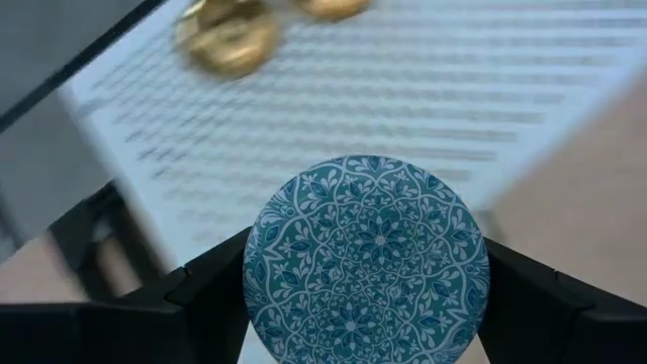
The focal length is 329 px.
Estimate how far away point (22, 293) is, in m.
0.365
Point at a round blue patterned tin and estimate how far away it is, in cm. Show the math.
Pixel: (366, 257)
Edges: (244, 259), (487, 259)
Size in the image = 487 - 244 = 243 px
Actual size ≈ 6.2 cm
Depth = focal length · actual size / size in the image = 329 · 6.2 / 243 = 8.4 cm
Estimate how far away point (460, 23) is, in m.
0.192
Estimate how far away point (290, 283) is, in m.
0.085
